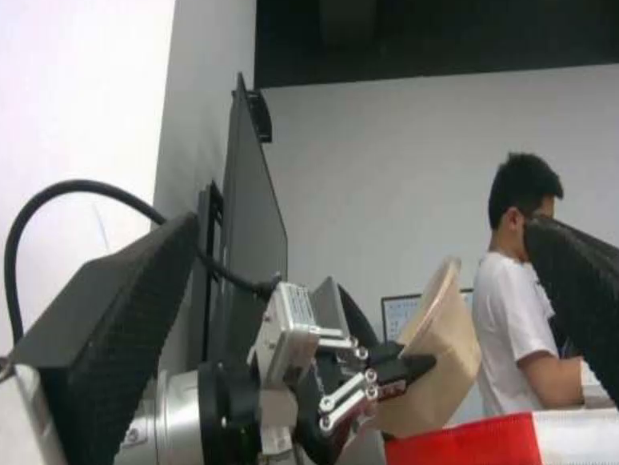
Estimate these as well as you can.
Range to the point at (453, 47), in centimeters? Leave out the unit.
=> 326.1
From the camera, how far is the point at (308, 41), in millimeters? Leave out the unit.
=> 3272
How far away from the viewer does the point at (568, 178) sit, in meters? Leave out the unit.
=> 2.989
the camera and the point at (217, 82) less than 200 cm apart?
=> Yes
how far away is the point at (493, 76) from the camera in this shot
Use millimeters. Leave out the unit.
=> 3300
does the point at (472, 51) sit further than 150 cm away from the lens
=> Yes
